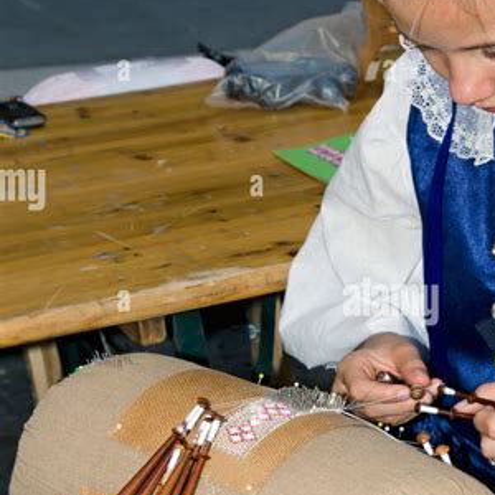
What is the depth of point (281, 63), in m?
3.40
